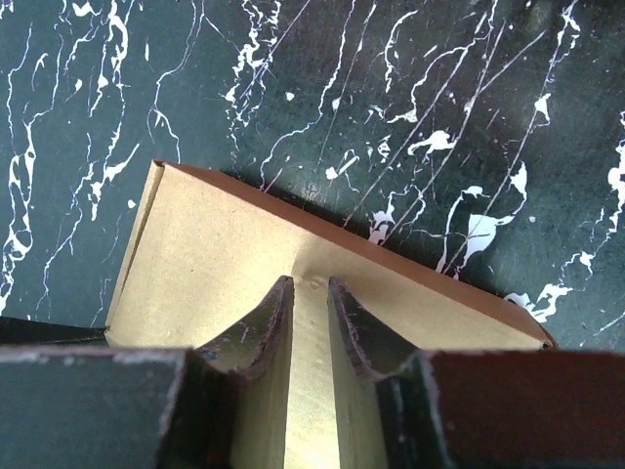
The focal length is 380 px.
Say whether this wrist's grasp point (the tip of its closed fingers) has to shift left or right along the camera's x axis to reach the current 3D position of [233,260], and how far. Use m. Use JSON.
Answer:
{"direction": "left", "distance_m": 0.034}

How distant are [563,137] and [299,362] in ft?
0.501

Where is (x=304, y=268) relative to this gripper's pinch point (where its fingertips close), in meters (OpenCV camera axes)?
(-0.003, -0.007, 0.007)

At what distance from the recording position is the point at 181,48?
22.8 centimetres

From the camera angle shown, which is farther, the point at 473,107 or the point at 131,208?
the point at 131,208

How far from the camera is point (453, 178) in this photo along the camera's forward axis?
0.606ft

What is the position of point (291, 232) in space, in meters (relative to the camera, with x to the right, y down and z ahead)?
(-0.010, -0.003, 0.155)

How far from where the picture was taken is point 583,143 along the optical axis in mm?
166

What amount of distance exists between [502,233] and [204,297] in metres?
0.141

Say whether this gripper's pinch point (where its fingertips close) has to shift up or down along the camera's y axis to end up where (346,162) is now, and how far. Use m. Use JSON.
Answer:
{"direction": "up", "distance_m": 0.059}

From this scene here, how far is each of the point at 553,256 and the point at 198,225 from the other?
161mm

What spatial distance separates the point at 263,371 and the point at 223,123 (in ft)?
0.616

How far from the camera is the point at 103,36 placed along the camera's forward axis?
246 mm

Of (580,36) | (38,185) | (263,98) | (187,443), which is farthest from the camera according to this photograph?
(38,185)

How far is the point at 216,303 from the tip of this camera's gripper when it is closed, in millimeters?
49

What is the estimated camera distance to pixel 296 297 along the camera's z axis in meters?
0.158

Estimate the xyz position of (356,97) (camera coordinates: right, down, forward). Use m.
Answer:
(0.021, -0.073, 0.197)

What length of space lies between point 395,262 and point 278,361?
9.3 centimetres

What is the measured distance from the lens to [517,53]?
17.2 centimetres

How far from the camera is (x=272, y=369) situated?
7.5 cm

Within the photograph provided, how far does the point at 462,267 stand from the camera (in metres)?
0.186

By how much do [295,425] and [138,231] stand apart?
114mm

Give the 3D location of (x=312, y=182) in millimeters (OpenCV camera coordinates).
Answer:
(-2, -31, 207)

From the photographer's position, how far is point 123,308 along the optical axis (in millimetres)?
188

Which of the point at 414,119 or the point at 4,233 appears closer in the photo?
the point at 414,119

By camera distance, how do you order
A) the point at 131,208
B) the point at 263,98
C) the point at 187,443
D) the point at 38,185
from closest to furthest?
the point at 187,443, the point at 263,98, the point at 131,208, the point at 38,185

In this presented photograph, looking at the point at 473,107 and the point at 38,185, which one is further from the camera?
the point at 38,185
